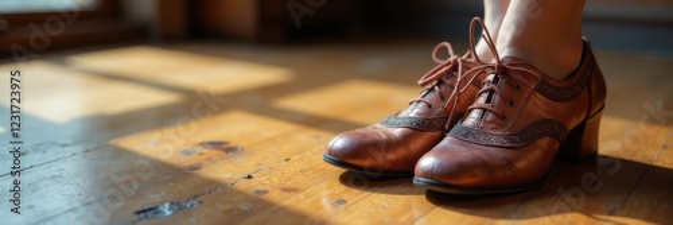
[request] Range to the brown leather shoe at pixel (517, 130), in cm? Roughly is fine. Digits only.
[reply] 98
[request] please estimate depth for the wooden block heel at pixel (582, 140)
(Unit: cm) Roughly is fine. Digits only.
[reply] 107
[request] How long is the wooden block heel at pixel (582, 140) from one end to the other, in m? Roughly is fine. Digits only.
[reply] 0.07
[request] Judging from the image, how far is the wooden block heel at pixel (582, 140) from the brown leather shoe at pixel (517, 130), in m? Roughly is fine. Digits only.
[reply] 0.13
